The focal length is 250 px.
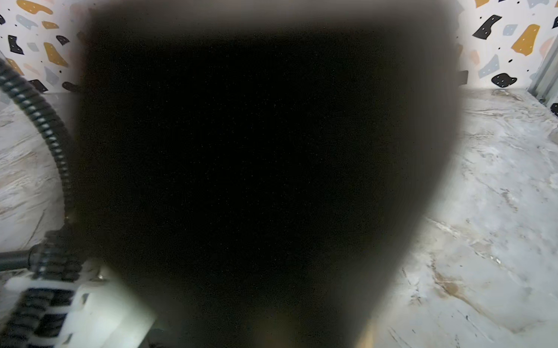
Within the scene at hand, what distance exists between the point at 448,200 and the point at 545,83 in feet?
1.268

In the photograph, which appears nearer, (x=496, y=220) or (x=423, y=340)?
(x=423, y=340)

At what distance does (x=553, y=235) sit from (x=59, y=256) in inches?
16.64

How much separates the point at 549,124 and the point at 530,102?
0.214 ft

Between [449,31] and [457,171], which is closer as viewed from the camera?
[457,171]

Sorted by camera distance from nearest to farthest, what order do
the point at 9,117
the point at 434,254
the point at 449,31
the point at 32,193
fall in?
the point at 434,254 → the point at 32,193 → the point at 449,31 → the point at 9,117

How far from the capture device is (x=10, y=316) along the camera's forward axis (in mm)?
103

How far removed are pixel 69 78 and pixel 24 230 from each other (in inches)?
17.62

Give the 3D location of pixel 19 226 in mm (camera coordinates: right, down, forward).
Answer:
(-334, 63, 354)

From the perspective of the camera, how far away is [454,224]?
282 mm

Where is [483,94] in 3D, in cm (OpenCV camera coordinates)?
(40.0, -14.5, 45.4)

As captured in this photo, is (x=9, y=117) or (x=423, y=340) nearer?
(x=423, y=340)

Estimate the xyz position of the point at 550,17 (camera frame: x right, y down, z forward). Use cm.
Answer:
(48.5, -26.1, 40.0)

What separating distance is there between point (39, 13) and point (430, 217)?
810mm

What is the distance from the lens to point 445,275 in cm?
24.6

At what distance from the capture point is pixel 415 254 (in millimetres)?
265

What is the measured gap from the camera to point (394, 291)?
24.3cm

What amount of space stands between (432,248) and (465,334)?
7.6 centimetres

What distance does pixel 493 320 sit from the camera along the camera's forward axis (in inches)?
8.53

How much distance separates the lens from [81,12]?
0.528 meters

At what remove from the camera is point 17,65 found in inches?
24.92

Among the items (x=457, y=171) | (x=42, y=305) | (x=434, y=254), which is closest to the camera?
(x=42, y=305)

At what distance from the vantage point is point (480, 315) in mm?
221
